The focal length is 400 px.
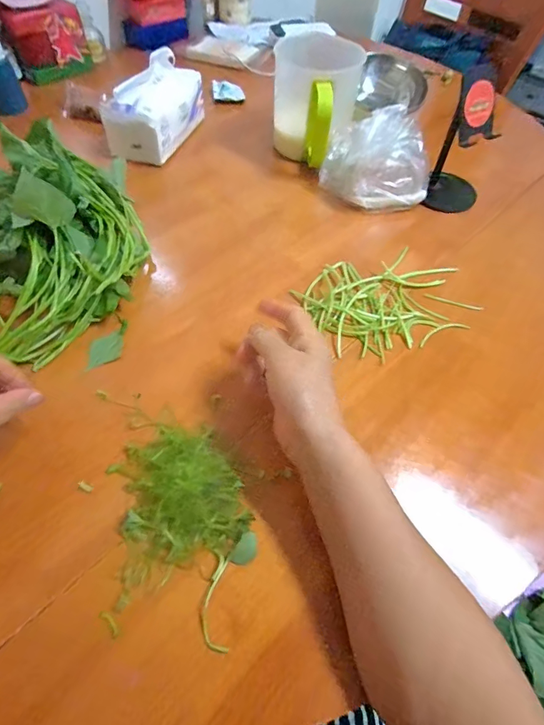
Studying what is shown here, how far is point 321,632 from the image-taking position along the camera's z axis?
11.26 inches

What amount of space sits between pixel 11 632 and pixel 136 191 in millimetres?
503

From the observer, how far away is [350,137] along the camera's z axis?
0.581 meters

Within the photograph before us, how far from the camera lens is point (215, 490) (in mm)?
327

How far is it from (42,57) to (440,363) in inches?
36.31

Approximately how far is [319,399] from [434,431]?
0.142 meters

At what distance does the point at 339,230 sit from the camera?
21.22 inches

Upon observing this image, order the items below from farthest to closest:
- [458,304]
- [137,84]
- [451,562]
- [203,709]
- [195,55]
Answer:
[195,55] > [137,84] > [458,304] > [451,562] > [203,709]

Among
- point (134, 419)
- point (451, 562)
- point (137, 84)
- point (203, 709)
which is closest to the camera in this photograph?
point (203, 709)

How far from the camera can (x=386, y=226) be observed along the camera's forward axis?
55.0 cm

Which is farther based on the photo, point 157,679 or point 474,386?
point 474,386

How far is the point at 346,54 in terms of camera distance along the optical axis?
1.853 feet

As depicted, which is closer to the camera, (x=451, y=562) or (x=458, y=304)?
(x=451, y=562)

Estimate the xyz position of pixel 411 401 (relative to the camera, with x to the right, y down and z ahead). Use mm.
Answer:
(136, 38, 388)

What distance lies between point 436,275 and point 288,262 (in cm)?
18.5

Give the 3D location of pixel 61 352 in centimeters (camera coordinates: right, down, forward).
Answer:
(-21.8, -1.0, 41.3)

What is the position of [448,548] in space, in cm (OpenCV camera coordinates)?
(13.8, 14.6, 31.4)

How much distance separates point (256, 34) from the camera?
3.056 feet

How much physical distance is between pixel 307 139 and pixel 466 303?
343 mm

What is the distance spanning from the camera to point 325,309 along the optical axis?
45.2 cm

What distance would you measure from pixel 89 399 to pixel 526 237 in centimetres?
56.1

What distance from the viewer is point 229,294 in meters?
0.469

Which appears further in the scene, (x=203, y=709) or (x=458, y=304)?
(x=458, y=304)
